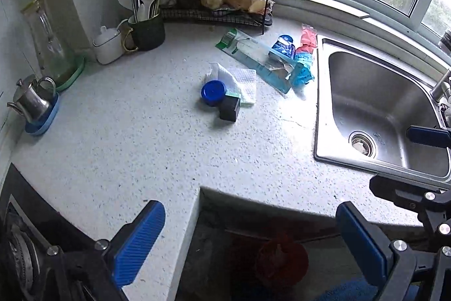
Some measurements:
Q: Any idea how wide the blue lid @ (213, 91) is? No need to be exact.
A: 4 centimeters.
